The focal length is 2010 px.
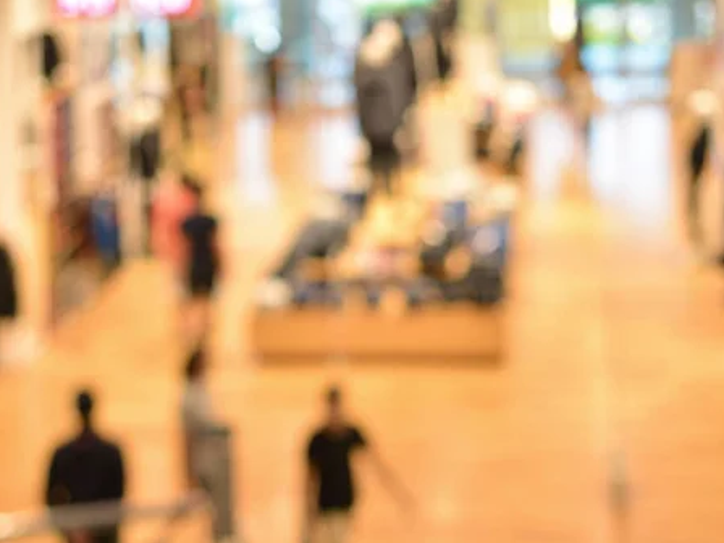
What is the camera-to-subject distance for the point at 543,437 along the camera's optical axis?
45.7 ft

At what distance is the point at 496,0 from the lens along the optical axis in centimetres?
3067

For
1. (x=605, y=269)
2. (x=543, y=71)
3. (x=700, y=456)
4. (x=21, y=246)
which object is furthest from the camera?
(x=543, y=71)

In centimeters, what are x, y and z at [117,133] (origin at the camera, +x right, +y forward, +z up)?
(-253, 2068, 143)

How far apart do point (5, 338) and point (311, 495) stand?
7.09 meters

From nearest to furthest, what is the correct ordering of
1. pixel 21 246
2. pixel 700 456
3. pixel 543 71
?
pixel 700 456 < pixel 21 246 < pixel 543 71

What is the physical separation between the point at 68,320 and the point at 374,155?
3386 mm

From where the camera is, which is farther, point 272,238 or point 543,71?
point 543,71

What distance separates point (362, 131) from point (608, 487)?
701 centimetres

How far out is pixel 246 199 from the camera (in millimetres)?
25728

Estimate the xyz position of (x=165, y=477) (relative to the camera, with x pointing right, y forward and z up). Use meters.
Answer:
(-1.27, 12.96, -1.33)

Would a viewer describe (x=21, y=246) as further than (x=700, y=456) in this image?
Yes

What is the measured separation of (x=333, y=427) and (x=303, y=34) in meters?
29.4

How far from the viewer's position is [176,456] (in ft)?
44.0

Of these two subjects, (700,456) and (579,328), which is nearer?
(700,456)

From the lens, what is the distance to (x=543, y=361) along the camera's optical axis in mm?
16375

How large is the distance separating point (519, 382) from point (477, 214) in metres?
4.86

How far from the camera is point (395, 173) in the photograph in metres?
19.8

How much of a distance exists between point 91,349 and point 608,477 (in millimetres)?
5662

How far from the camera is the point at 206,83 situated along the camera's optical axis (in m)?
29.2

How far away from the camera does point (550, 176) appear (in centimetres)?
2813

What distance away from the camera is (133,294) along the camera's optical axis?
63.5ft

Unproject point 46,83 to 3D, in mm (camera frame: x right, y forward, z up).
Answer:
(-2738, 17344, 1632)
